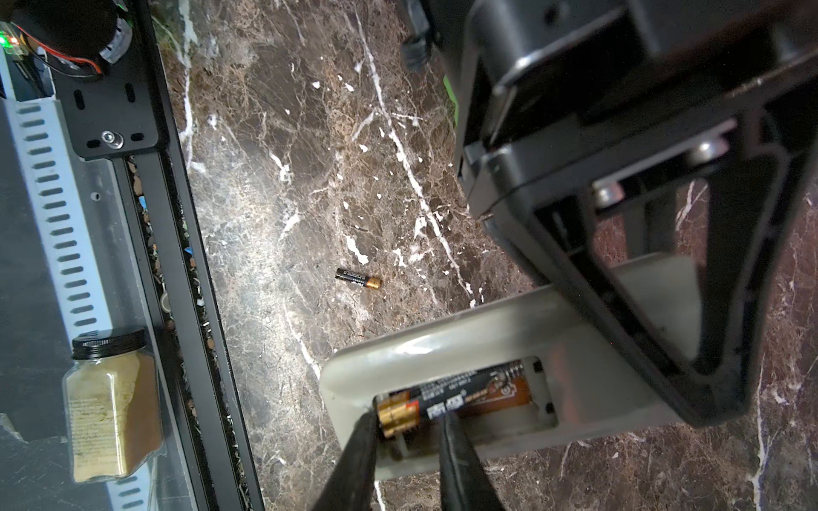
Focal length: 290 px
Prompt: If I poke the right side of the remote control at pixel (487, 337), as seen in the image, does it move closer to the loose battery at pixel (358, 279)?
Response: yes

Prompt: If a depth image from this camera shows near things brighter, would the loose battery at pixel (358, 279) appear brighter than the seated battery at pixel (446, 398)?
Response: no

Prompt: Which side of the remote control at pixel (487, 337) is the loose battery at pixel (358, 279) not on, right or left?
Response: right

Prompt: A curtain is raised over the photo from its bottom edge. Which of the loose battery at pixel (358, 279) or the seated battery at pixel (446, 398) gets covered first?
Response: the seated battery

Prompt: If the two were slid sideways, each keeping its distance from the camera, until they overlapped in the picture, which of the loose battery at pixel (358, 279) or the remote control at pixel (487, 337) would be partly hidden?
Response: the loose battery

